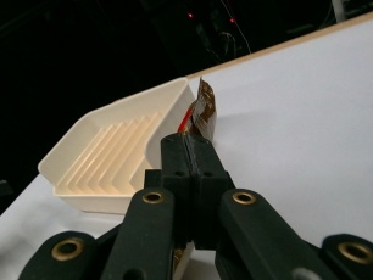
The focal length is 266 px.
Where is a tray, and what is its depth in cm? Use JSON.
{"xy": [104, 130], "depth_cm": 44.3}
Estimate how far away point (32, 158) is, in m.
1.319
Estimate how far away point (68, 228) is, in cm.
39.1
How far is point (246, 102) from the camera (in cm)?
37.2
